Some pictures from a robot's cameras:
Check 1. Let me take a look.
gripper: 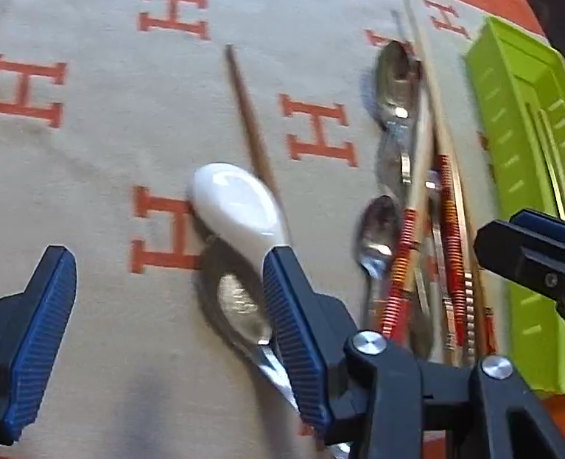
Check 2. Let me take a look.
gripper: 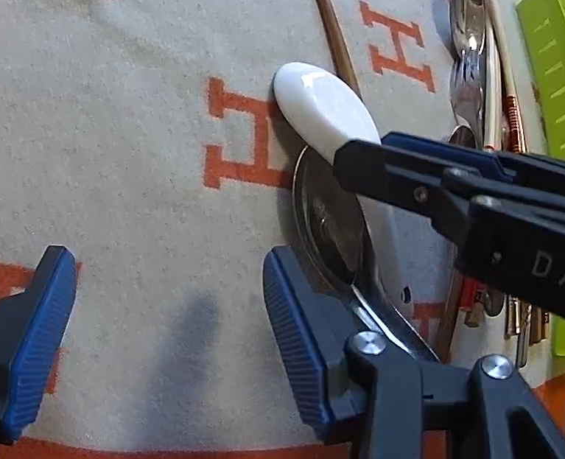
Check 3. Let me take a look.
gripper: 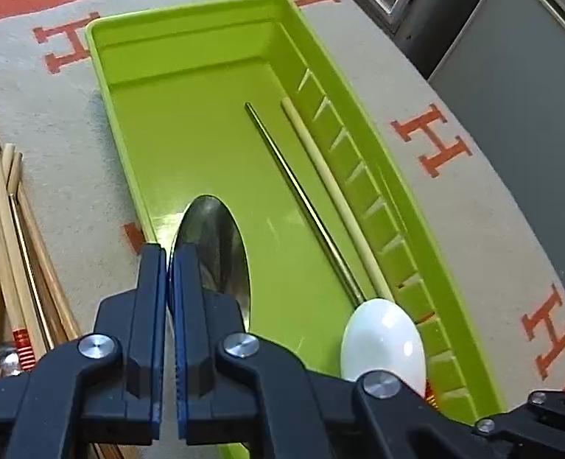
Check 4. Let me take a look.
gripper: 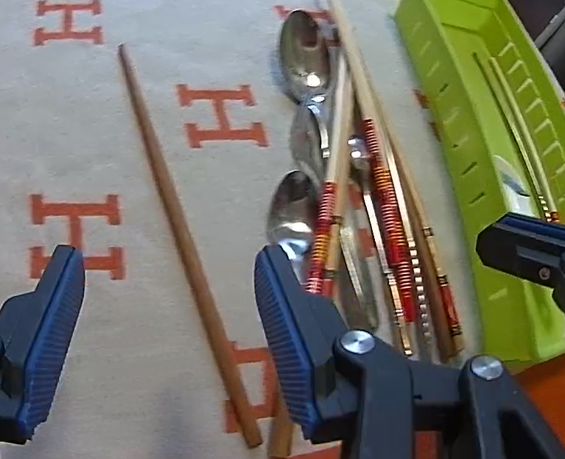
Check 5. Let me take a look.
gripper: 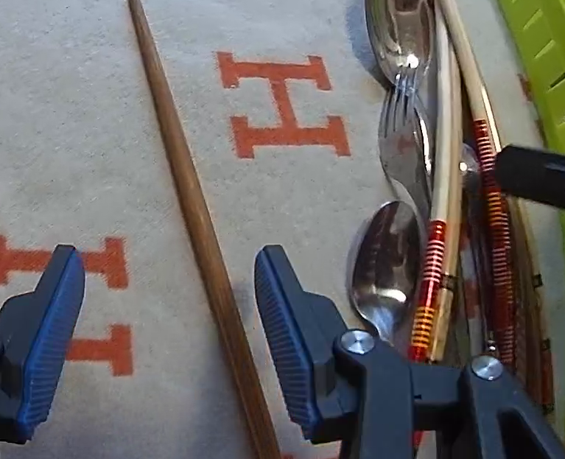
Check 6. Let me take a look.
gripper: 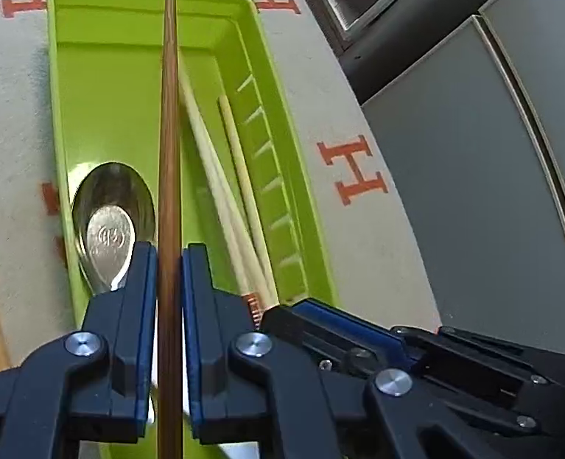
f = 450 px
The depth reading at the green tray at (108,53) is 23.0 centimeters.
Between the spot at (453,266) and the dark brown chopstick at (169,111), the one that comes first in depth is the dark brown chopstick at (169,111).
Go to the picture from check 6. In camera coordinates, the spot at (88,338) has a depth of 7.8 centimeters.
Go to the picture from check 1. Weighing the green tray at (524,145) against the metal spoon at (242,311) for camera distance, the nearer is the metal spoon.
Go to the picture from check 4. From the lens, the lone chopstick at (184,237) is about 22.3 centimeters away.
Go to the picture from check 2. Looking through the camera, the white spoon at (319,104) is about 17.3 centimeters away.
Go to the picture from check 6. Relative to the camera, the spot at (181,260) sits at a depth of 12.0 centimeters.
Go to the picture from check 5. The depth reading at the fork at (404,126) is 18.4 centimeters.
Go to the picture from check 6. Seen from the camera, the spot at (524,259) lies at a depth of 57.8 centimeters.
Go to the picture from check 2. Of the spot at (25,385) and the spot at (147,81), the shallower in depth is the spot at (25,385).
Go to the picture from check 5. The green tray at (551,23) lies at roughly 20.2 centimeters from the camera.
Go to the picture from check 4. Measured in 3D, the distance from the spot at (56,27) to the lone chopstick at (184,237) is 16.5 centimeters.
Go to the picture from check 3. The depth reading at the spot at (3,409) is 6.4 centimeters.
